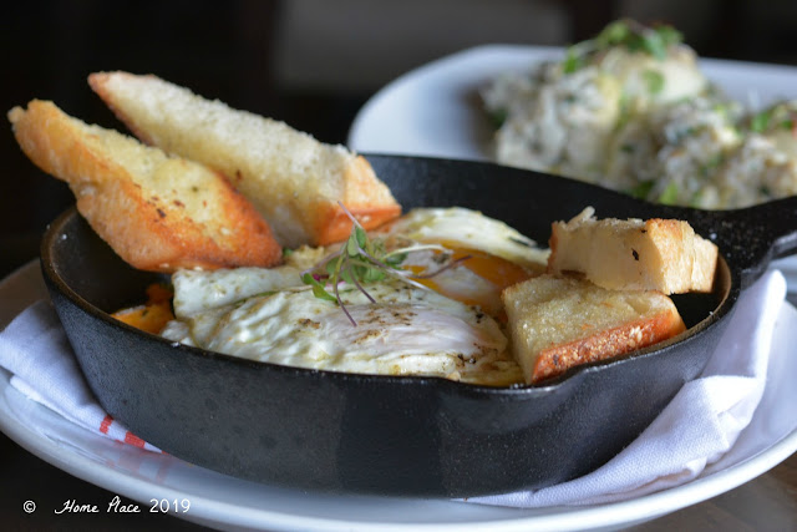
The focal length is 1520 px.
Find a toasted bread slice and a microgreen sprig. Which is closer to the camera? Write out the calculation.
Toasted bread slice: pixel (255, 157), depth ≈ 43.0 cm
Microgreen sprig: pixel (364, 266), depth ≈ 37.2 cm
Depths: 37.2 < 43.0
Closer: microgreen sprig
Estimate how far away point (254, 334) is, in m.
0.35
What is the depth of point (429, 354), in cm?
33.9
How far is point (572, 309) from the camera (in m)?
0.35
